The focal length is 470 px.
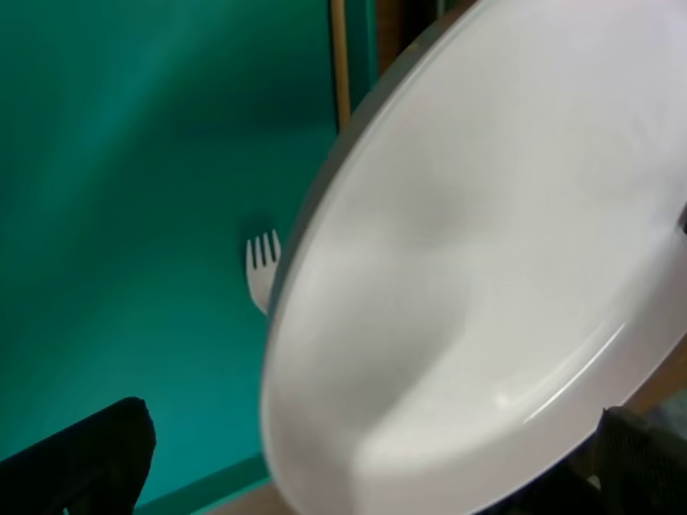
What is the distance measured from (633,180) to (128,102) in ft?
0.72

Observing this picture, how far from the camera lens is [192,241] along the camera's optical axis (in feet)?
0.85

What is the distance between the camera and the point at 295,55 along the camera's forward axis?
0.25 meters

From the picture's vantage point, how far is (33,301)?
23.5cm

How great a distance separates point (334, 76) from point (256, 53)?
0.151 feet

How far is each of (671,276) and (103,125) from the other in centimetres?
26.4

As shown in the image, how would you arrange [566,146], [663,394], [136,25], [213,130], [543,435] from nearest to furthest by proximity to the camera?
[566,146], [543,435], [136,25], [213,130], [663,394]

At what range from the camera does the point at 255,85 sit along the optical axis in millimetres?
250

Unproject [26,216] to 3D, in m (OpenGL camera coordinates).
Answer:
(-0.146, 0.019, -0.223)

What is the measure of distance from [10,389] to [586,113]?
28.3 cm

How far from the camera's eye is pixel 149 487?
0.969 ft

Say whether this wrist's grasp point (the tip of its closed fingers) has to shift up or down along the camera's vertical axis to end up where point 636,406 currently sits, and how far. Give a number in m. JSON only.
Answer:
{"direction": "down", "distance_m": 0.170}

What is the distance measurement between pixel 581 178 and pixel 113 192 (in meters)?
0.21

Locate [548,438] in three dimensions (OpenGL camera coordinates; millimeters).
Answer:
(90, -80, -198)

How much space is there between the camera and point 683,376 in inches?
25.75

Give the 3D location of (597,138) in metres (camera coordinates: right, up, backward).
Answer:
(0.075, 0.035, -0.131)

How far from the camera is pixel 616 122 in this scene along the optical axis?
13.1cm

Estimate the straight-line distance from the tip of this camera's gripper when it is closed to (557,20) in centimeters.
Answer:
9.5

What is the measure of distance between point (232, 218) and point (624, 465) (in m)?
0.23

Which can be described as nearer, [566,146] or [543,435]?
[566,146]

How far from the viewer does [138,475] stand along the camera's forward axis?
94 mm

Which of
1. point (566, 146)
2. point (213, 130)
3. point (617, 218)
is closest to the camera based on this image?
point (566, 146)

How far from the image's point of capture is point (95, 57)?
0.22 metres

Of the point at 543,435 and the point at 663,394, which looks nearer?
the point at 543,435

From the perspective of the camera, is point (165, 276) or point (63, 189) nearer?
point (63, 189)

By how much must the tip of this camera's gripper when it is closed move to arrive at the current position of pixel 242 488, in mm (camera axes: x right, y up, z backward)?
(-72, -119, -216)

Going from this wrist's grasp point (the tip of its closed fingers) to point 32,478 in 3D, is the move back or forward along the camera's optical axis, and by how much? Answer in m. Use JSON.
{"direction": "back", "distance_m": 0.029}
